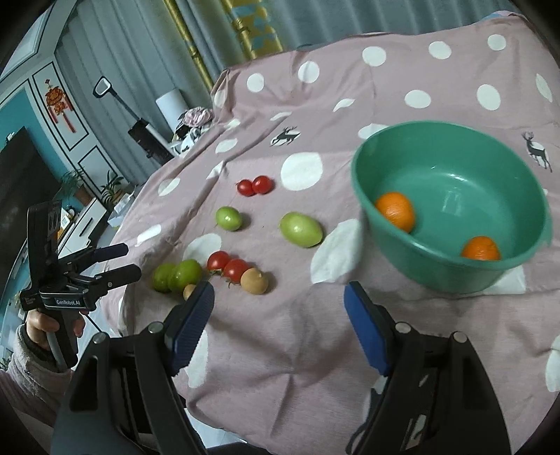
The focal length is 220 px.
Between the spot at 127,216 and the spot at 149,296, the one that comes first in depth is the spot at 149,296.
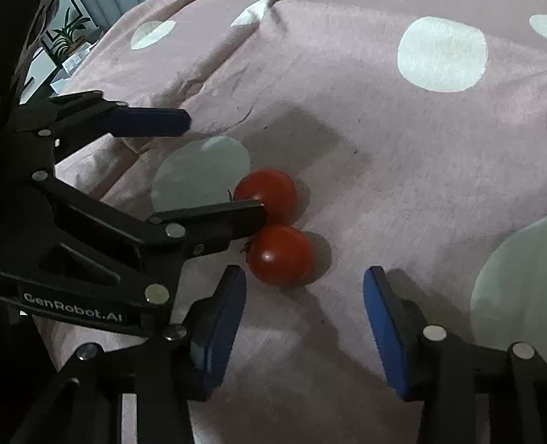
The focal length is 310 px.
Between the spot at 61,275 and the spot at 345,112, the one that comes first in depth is the spot at 61,275.
